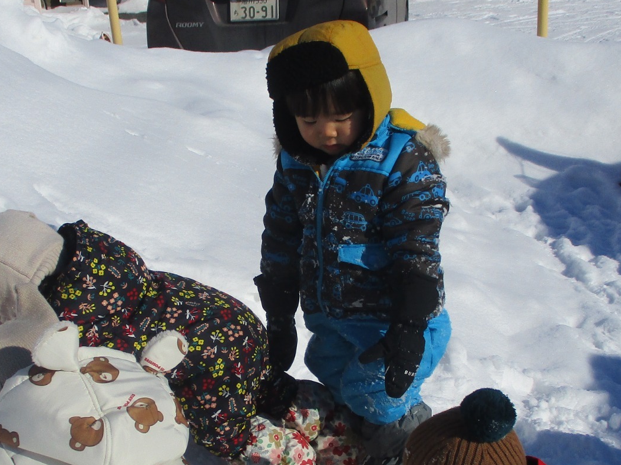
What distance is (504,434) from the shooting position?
163cm

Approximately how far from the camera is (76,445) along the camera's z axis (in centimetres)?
145

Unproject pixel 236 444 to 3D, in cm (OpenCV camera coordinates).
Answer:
(-20, 58, 222)

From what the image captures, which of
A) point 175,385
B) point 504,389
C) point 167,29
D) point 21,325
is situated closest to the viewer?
point 21,325

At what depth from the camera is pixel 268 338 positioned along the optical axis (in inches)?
95.5

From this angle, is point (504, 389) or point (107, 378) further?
point (504, 389)

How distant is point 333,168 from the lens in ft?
7.18

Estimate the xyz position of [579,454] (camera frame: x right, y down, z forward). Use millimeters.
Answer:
(858, 710, 2625)

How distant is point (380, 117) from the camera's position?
2093 millimetres

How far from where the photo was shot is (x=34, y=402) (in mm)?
1484

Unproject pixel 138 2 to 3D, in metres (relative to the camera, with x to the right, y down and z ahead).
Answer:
(-2.90, -3.85, 14.09)

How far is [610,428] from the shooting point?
2.78 meters

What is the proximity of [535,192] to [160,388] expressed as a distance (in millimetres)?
3728

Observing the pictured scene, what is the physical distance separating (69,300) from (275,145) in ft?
2.49

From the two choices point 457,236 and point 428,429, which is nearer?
point 428,429

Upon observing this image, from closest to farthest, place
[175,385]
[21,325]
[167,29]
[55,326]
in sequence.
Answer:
[55,326] → [21,325] → [175,385] → [167,29]

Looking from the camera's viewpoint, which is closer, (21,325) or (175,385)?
(21,325)

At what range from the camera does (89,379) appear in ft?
5.09

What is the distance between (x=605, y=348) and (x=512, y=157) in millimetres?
2219

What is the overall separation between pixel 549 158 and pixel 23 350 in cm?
416

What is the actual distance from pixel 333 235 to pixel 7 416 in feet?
3.28

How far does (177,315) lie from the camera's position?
2.14 m

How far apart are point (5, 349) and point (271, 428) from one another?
0.79m
